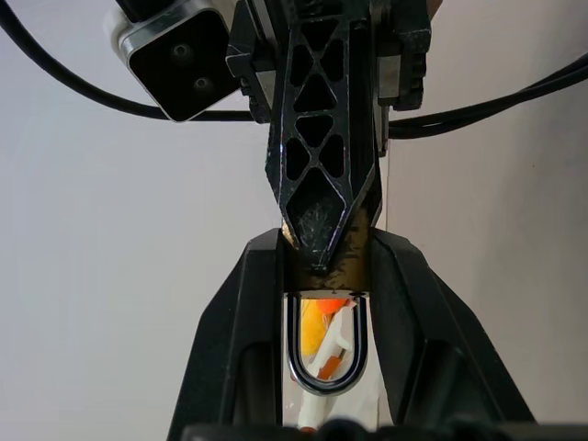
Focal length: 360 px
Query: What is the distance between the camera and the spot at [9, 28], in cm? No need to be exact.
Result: 12 cm
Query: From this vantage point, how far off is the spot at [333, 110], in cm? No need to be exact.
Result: 9 cm
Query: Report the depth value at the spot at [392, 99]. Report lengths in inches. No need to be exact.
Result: 5 in
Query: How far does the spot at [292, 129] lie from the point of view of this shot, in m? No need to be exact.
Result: 0.09 m
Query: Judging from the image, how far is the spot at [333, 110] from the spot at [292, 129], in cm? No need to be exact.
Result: 1 cm
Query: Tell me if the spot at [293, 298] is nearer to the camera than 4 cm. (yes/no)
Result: no
